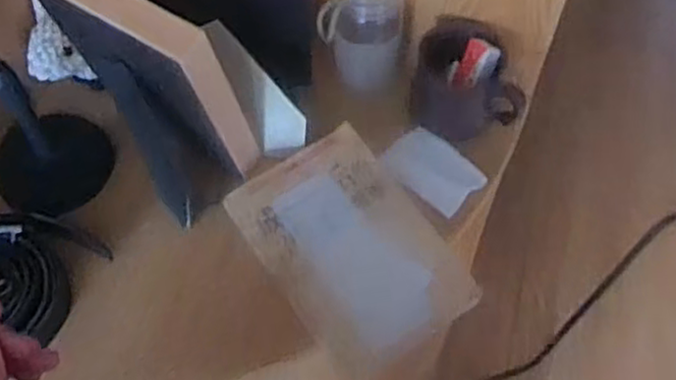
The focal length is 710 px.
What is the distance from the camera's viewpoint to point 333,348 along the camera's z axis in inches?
23.82

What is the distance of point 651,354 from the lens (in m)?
1.702

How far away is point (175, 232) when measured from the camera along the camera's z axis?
26.38 inches

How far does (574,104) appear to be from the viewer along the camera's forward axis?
2.345 metres

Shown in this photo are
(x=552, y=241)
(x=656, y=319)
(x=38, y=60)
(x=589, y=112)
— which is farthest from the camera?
(x=589, y=112)

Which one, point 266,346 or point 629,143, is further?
point 629,143

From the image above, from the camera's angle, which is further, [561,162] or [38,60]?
[561,162]

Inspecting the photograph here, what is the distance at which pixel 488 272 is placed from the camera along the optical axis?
199.2cm

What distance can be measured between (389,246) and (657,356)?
52.05 inches

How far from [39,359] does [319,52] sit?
0.419m

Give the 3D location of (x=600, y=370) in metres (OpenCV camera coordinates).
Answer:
(0.620, 0.425, 1.682)

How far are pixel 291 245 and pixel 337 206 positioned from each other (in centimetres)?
5.8

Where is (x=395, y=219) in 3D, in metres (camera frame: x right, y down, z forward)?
(0.053, 0.027, 0.660)

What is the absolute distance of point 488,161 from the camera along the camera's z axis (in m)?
0.700

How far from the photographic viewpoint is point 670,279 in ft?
5.638

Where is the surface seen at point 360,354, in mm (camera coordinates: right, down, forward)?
(19, 139, 603)

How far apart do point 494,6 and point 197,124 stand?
301 millimetres

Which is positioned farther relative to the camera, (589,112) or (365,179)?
(589,112)

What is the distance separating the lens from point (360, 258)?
65.0cm

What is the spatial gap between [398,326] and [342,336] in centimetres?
6.1

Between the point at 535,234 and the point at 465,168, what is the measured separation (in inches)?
59.22

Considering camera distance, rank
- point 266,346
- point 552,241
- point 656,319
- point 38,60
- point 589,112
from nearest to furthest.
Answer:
point 266,346
point 38,60
point 656,319
point 552,241
point 589,112

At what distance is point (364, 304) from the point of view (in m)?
0.647
